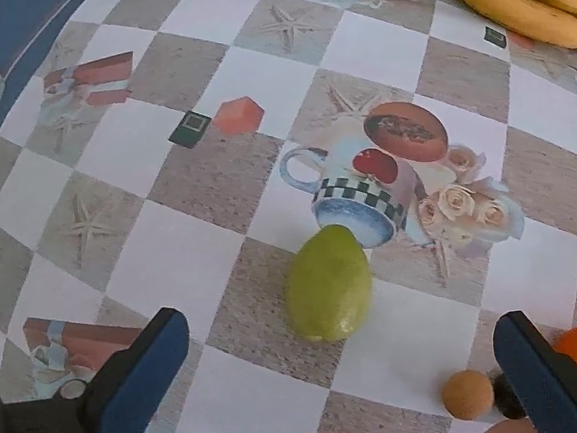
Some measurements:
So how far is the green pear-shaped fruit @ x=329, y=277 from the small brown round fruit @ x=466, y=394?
Looks like 0.086 metres.
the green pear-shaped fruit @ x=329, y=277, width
Around 0.037 metres, I'd say.
